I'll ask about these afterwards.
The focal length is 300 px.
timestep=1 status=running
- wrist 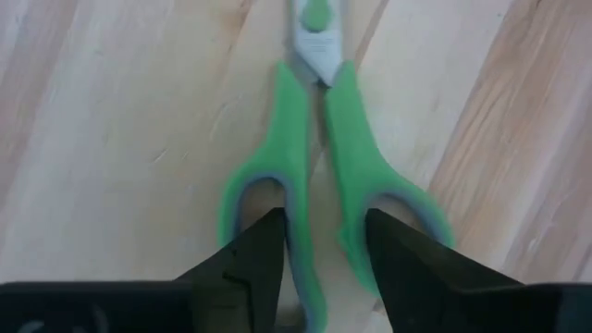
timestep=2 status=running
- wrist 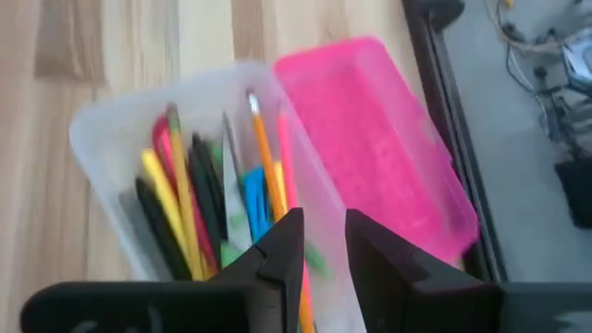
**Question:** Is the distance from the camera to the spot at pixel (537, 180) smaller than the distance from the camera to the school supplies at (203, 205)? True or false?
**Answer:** false

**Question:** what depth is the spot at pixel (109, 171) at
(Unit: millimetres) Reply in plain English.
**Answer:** It's 191mm away.

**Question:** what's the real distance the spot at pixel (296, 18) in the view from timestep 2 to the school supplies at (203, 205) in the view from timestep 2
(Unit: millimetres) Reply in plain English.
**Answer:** Roughly 210mm in a straight line.

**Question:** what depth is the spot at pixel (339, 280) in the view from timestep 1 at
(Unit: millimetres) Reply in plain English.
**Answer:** I'd estimate 116mm.

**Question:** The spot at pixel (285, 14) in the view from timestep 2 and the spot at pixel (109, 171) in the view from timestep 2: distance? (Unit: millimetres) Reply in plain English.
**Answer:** roughly 211mm

